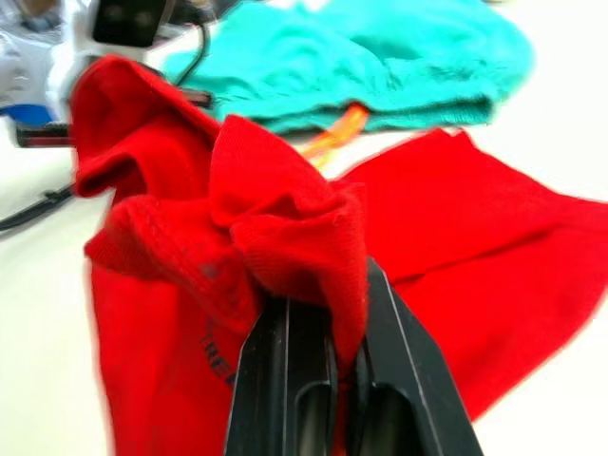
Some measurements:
Depth-wise, the point at (470, 202) exceeds the point at (575, 294) by 47 mm.
Relative to the camera, the point at (265, 78) sits at a depth of 348 mm.
The estimated depth of the point at (495, 305) from the camera is 165 mm.
